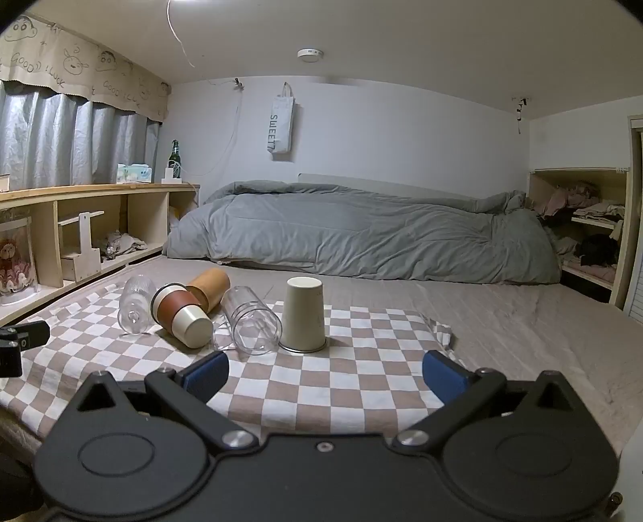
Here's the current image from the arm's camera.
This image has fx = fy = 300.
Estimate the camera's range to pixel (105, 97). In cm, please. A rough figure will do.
86
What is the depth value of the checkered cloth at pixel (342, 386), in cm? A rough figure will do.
38
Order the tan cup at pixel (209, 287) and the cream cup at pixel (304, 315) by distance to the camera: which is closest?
cream cup
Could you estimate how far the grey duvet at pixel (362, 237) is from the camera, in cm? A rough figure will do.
124
